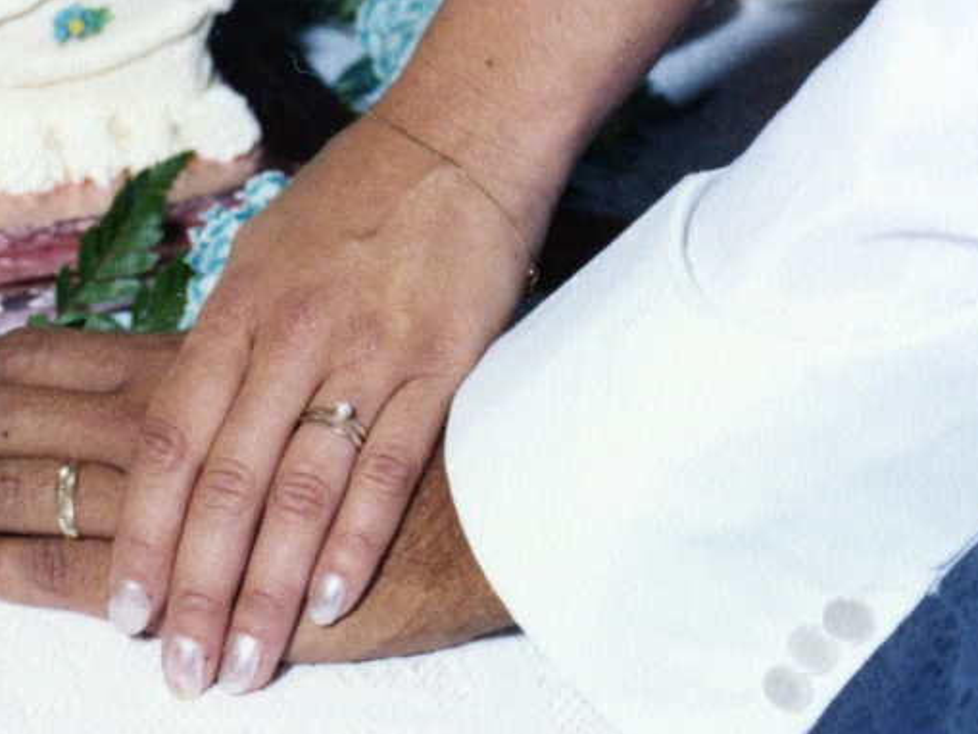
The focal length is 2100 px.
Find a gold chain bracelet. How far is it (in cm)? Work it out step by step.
Location: (477, 187)
Opposite edges: (371, 108), (538, 279)
Apparent size = √((538 - 371)² + (279 - 108)²) = 239 px
Real size ≈ 6.4 cm
Depth = focal length · real size / apparent size = 2100 · 6.4 / 239 = 56.2 cm
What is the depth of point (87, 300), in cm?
60.3
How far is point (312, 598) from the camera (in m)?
0.51
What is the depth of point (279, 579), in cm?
50.9
